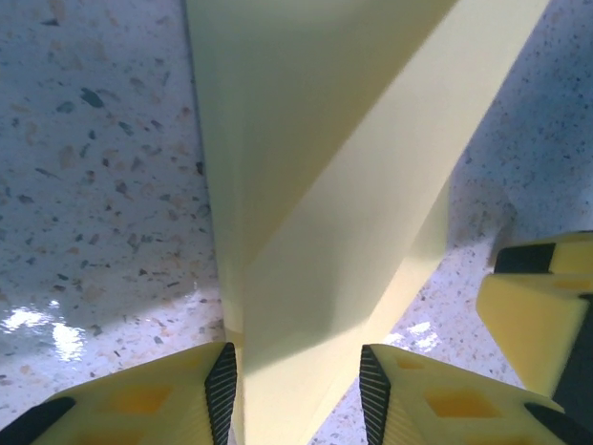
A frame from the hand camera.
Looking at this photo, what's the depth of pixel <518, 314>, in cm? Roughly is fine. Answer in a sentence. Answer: Measured from the camera, pixel <518, 314> is 12 cm away.
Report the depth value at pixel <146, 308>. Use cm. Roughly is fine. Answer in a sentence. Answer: The distance from the camera to pixel <146, 308> is 11 cm.
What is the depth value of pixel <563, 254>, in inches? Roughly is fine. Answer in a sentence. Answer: From the viewpoint of this photo, pixel <563, 254> is 6 in away.
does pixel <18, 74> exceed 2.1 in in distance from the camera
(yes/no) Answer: yes
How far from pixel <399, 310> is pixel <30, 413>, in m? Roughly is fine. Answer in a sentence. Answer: Going straight from pixel <30, 413> to pixel <399, 310> covers 0.13 m.
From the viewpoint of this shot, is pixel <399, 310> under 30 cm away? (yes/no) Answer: yes
